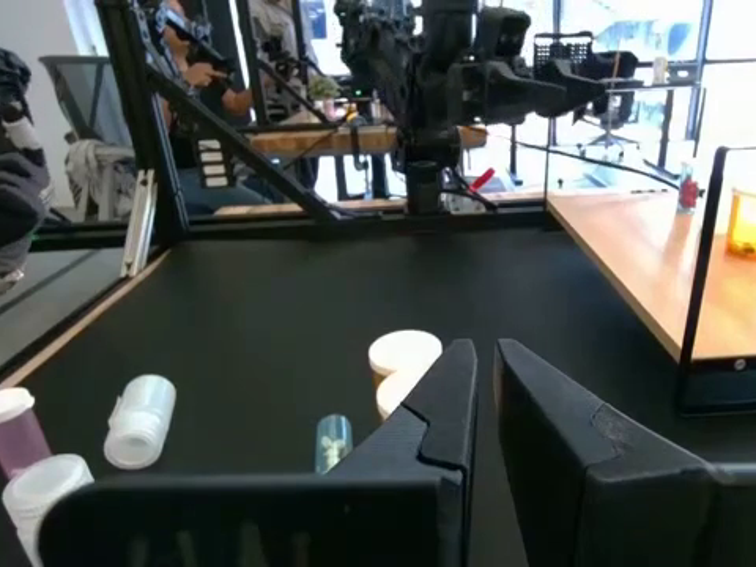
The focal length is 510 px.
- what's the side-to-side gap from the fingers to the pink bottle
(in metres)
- Left 0.230 m.
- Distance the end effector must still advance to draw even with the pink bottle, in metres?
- 0.115 m.
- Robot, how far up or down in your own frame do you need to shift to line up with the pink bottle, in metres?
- Down 0.094 m.
